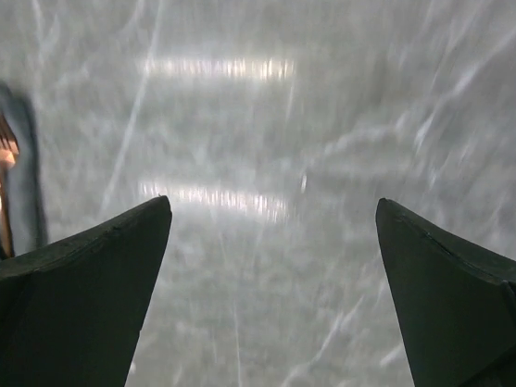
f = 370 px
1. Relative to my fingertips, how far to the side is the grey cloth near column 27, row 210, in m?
I need to move sideways to line up with the grey cloth near column 27, row 210, and the move is 0.240 m left.
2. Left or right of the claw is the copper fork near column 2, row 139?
Relative to the end effector, the copper fork near column 2, row 139 falls on the left.
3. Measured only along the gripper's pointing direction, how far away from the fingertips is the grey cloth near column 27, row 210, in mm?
For the fingertips to be even with the grey cloth near column 27, row 210, the arm must advance 102 mm.
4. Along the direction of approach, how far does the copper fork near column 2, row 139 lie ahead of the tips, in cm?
The axial distance from the jaws to the copper fork near column 2, row 139 is 14.3 cm.
